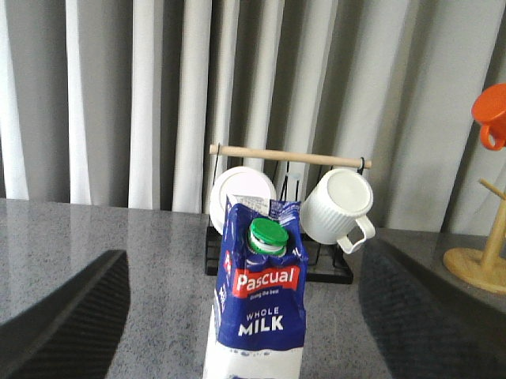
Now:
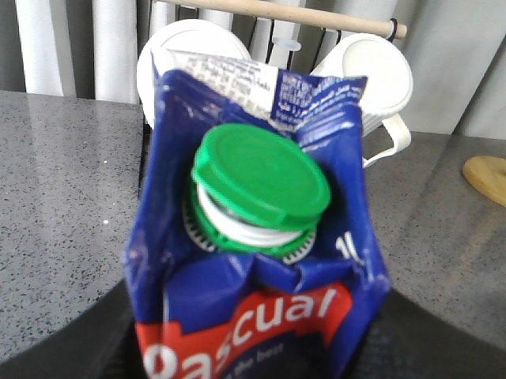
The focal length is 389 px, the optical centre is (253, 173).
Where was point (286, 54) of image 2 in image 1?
[295, 182]
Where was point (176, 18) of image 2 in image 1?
[229, 160]
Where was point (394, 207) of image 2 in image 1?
hidden
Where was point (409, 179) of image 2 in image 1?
hidden
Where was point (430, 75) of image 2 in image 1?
[412, 188]
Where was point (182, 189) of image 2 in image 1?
[243, 234]
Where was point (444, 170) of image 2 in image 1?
[428, 259]
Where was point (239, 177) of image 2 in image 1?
[258, 229]
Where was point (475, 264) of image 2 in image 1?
hidden
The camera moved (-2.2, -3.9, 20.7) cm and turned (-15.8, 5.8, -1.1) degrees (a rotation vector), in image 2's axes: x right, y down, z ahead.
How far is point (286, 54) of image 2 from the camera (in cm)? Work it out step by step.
In image 1: (295, 182)
Lens distortion: small
Without the rotation = (295, 182) rotated by (15.8, -5.8, 1.1) degrees = (257, 73)
Shift in x = 257 − 286 = -29 px
Pixels from centre = 257 − 253 = 4 px
Depth = (focal length × move right − pixels from centre × move ahead) / shift = (389 × (-2.2) − 4 × 20.7) / (-29) = (-855.8 − 82.8) / (-29) = -938.6 / (-29) = 32.4 cm
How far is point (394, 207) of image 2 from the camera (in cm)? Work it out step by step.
In image 1: hidden, so can't triangulate
Depth ≈ 43.1 cm
